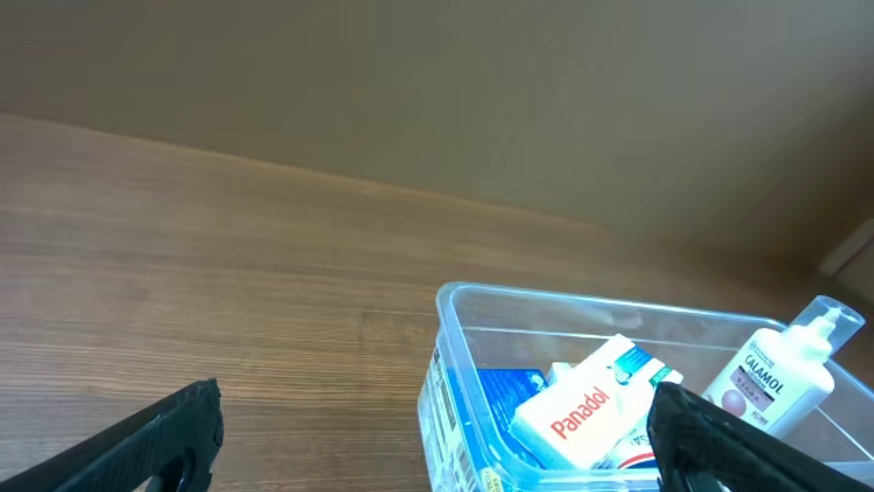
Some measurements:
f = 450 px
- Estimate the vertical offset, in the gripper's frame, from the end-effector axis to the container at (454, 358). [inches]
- Down: 3.1 inches.
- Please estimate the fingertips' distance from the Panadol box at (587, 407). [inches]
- 7.6 inches.
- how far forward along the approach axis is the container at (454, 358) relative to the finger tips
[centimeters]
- 10.6 centimeters.
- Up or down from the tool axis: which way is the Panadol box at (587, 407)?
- Down.
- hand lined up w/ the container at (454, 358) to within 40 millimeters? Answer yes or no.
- No.
